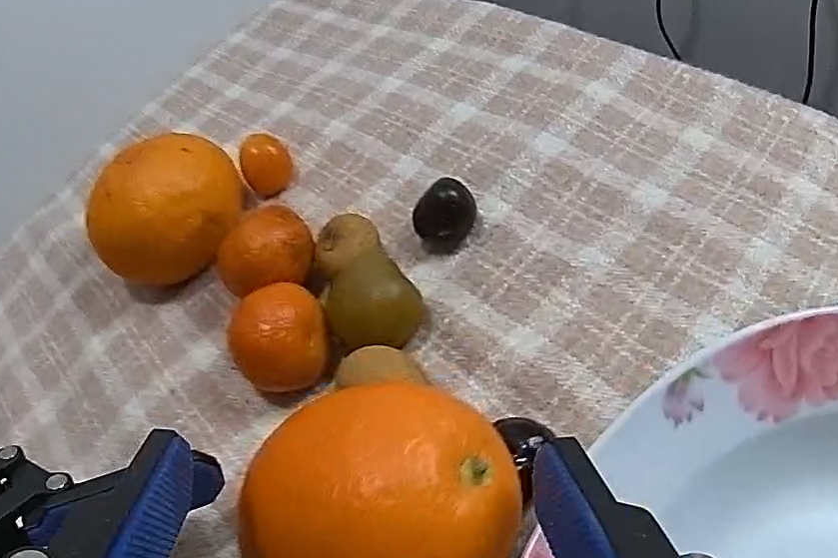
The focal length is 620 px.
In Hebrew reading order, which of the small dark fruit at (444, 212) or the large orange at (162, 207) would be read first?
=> the small dark fruit
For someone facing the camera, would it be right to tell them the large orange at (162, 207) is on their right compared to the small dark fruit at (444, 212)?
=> yes
